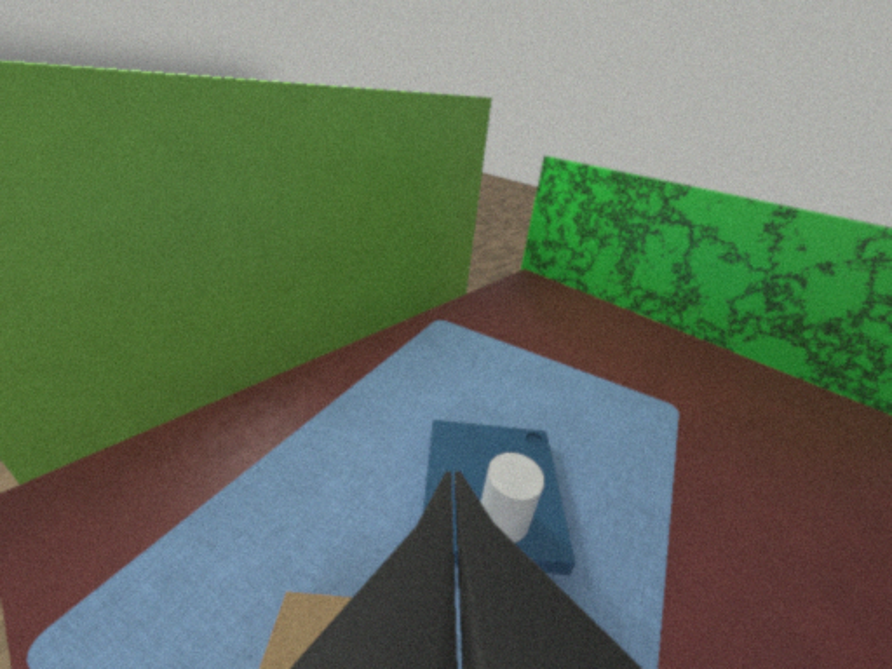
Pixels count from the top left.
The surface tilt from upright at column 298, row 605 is 90°.
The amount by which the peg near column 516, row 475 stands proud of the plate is 64mm.
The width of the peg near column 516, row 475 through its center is 48mm.
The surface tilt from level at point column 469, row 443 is 0°.
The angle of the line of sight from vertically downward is 57°.
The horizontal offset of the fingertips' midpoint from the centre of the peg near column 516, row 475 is 145mm.
